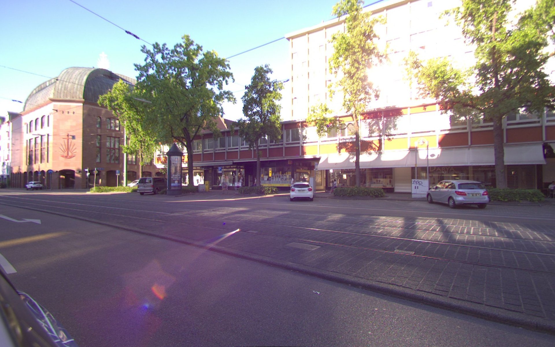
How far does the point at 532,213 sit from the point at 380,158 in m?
13.9

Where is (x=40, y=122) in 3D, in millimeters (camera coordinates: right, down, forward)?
(-46491, -9740, 57751)

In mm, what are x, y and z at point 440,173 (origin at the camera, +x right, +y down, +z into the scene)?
(17710, 113, 30501)

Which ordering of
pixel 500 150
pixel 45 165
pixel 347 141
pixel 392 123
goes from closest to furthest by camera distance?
pixel 500 150
pixel 392 123
pixel 347 141
pixel 45 165

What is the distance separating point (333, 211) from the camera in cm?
1452

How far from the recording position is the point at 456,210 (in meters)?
15.6

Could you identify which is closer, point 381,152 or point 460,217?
point 460,217

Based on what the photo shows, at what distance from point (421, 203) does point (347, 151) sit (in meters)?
10.7

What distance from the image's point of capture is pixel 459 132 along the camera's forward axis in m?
23.8

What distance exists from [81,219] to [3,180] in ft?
290

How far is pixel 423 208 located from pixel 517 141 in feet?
37.0

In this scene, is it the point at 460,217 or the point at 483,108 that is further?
the point at 483,108

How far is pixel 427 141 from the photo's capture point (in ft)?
73.8

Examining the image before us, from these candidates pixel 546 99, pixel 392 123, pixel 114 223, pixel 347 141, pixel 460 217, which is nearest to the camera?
pixel 114 223

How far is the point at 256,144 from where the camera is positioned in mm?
30519

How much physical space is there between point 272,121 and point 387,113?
11.1m

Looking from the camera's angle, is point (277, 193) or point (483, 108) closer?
point (483, 108)

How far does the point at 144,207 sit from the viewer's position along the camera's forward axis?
15718mm

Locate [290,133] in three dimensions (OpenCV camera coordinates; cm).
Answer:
(198, -439, 3327)

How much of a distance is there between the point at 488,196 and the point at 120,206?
20.4 metres

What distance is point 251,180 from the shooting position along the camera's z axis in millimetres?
42411

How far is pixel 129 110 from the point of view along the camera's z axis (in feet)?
122

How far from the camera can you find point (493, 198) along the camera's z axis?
699 inches
